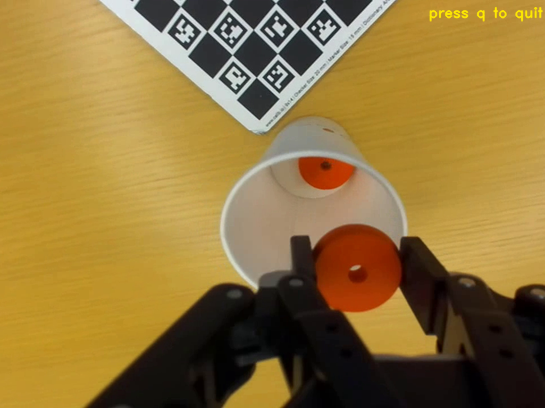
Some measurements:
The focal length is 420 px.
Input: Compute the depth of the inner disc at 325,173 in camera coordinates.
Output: 285 mm
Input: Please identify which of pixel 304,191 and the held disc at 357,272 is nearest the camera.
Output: The held disc at 357,272
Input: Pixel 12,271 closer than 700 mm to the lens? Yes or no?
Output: Yes
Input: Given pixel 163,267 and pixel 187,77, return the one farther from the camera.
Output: Pixel 163,267
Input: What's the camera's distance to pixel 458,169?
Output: 294 mm
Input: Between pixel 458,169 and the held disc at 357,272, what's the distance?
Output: 168 mm
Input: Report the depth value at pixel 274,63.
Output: 263 mm
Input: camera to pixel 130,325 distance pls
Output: 393 mm
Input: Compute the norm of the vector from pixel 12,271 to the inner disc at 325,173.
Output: 292 mm
